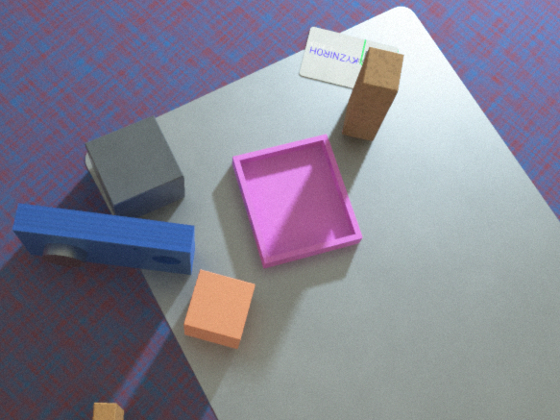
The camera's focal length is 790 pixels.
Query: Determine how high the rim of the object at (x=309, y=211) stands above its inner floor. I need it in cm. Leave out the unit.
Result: 1.1
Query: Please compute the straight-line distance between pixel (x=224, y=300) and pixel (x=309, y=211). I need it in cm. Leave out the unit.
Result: 12.1
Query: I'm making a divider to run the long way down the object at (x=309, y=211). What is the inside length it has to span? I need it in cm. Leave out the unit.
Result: 8.9
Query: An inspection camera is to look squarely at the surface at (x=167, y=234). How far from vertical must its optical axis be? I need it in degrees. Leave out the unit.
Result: 0
